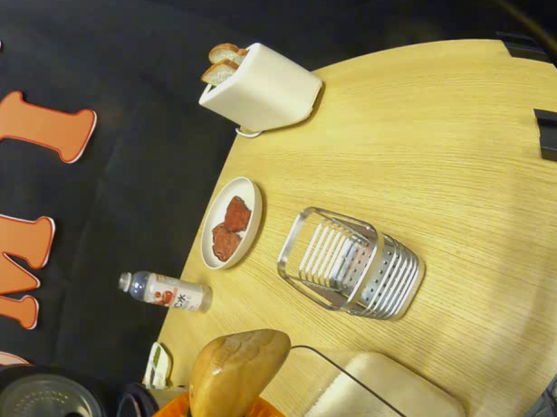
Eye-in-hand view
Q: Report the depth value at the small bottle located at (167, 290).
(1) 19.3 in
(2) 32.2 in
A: (1) 19.3 in
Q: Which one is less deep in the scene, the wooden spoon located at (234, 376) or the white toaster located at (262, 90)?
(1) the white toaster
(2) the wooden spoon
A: (2) the wooden spoon
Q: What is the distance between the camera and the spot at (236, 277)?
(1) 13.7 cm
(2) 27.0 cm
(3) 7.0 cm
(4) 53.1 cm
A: (4) 53.1 cm
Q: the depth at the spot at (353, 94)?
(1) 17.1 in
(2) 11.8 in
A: (1) 17.1 in
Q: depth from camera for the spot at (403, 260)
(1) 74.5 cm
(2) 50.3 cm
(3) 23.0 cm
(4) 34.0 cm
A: (3) 23.0 cm
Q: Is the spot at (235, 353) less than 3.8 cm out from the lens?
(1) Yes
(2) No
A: (2) No
